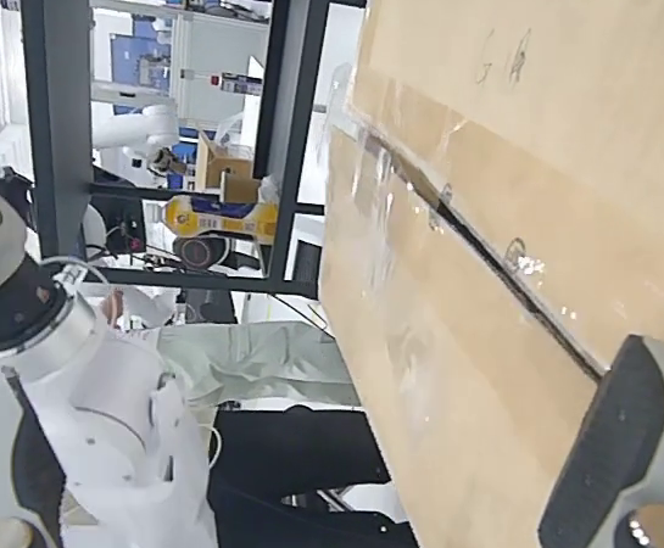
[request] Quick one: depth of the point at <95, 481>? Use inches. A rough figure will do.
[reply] 16 in
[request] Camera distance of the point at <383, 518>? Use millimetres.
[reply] 1030 mm
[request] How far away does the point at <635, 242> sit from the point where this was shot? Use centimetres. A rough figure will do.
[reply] 12 cm
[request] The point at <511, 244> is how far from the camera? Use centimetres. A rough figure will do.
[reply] 17 cm
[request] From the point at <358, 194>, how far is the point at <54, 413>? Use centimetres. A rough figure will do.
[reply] 24 cm
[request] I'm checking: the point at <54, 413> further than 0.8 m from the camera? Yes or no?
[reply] No
